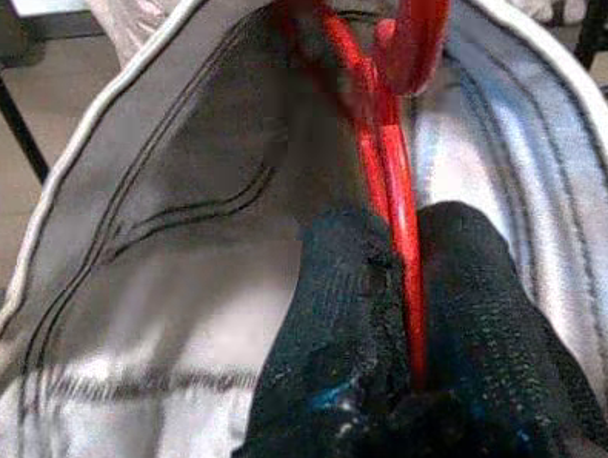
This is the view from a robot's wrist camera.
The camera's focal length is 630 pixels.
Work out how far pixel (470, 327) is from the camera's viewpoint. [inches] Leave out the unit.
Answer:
2.5
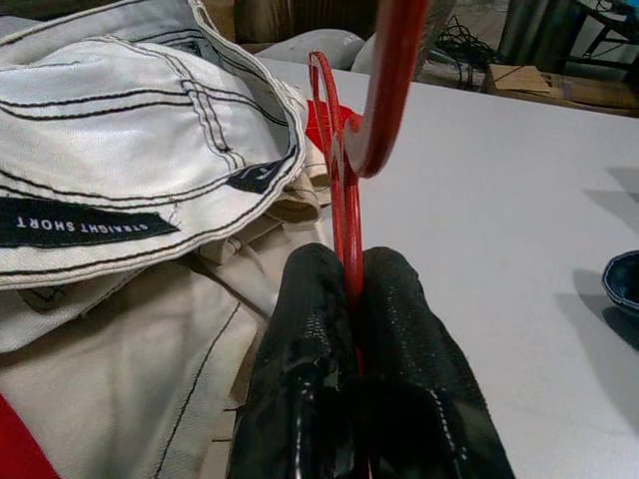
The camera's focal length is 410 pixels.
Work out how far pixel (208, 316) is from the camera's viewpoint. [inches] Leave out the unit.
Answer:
7.6
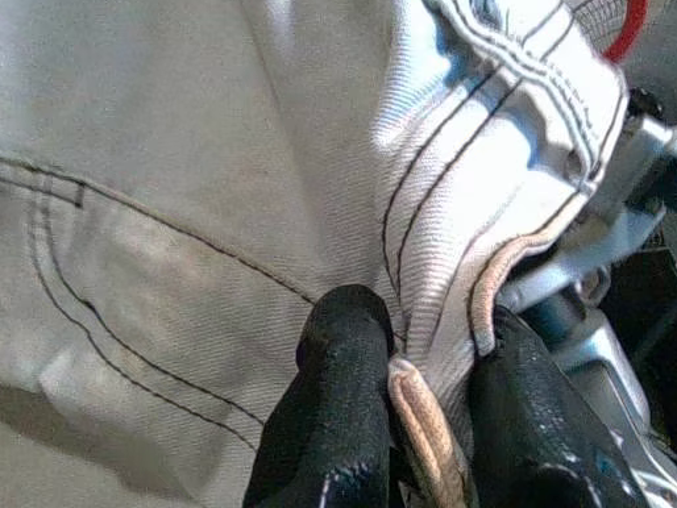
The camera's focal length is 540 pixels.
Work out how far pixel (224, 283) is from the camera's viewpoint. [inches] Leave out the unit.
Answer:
4.4
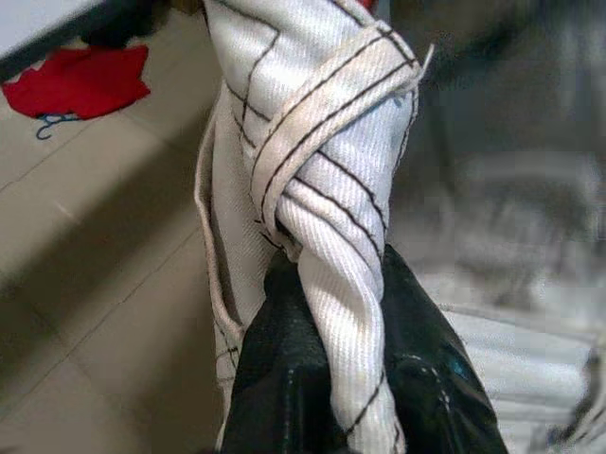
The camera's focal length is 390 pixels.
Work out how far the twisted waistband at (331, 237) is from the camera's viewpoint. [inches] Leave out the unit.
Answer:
2.3
